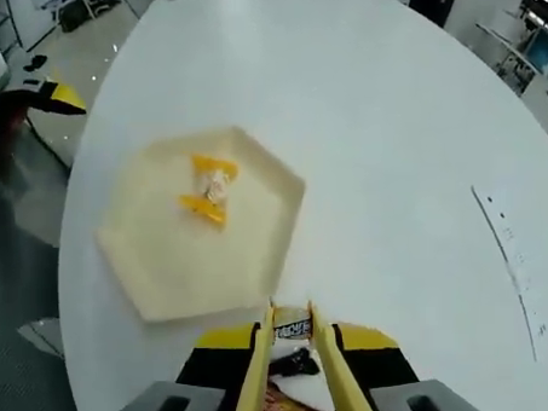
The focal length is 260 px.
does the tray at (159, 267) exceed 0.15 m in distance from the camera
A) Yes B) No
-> A)
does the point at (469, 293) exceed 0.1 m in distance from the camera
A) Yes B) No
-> A)
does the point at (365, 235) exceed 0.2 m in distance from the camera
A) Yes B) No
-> A)
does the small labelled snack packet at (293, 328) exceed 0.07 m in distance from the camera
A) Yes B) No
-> A)
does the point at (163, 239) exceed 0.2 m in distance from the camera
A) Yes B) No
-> A)
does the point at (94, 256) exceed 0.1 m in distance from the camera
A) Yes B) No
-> A)
